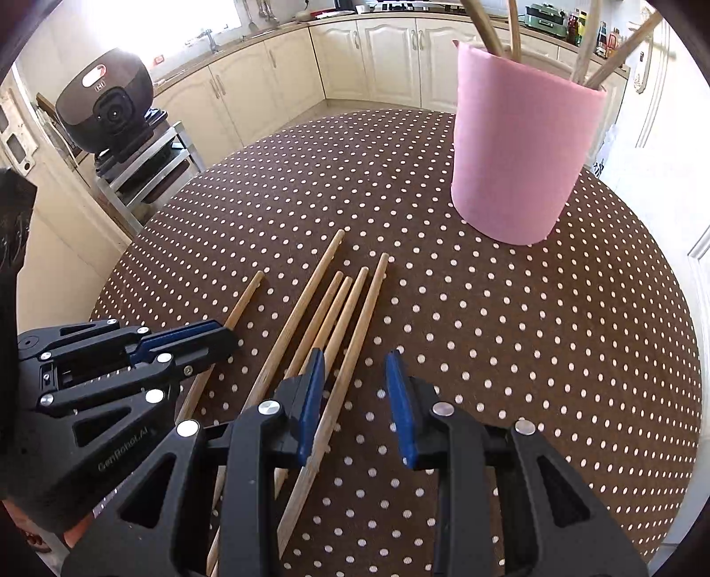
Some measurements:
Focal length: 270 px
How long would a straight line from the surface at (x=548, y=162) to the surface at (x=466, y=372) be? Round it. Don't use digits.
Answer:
four inches
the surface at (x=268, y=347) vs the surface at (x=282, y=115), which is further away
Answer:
the surface at (x=282, y=115)
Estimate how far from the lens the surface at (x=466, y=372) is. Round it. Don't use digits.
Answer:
four inches
